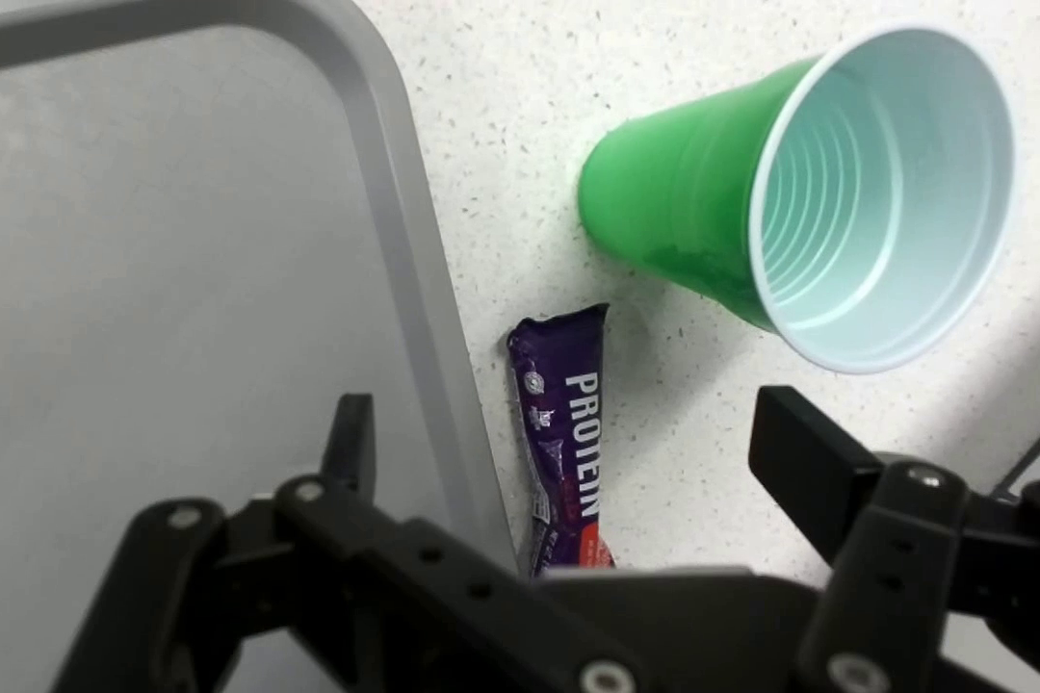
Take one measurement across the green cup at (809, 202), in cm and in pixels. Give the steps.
Actual span ≈ 8.7 cm
Opposite edges: (763, 78), (872, 372)
Span in pixels = sqrt((872 - 763)^2 + (372 - 78)^2) = 314 px
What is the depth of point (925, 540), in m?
0.09
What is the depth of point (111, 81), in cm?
22.6
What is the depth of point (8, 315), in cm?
23.2
